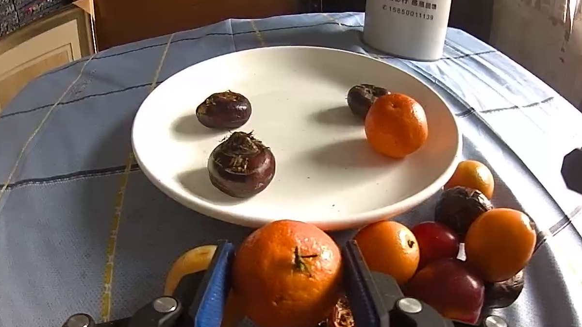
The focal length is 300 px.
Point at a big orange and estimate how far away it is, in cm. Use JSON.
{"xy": [286, 268], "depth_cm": 9.8}
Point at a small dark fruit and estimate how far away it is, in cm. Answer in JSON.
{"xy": [224, 110], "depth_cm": 23.1}
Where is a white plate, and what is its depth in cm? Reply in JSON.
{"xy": [332, 183], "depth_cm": 19.3}
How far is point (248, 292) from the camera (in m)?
0.100
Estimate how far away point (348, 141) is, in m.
0.228
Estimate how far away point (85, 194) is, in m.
0.197
